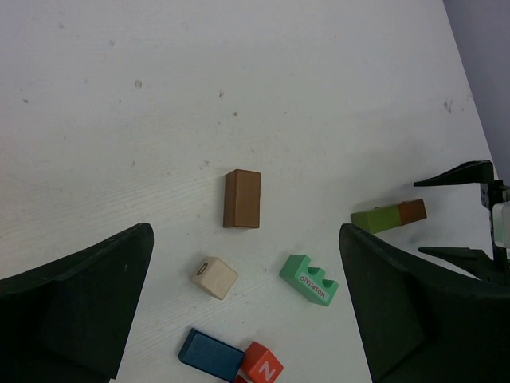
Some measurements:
### Would denying that the tan cube at (214, 278) is to the right of the notched teal block at (309, 279) be a mistake?
No.

### Suppose the wrist-camera picture is spun 180 degrees. Of the tan cube at (214, 278) or the blue block at (211, 355), which ends up closer to the image's bottom?
The tan cube.

### If someone at the camera is told to take the rightmost of the two, which do they pick, the blue block at (211, 355) or the notched teal block at (309, 279)?
The notched teal block.

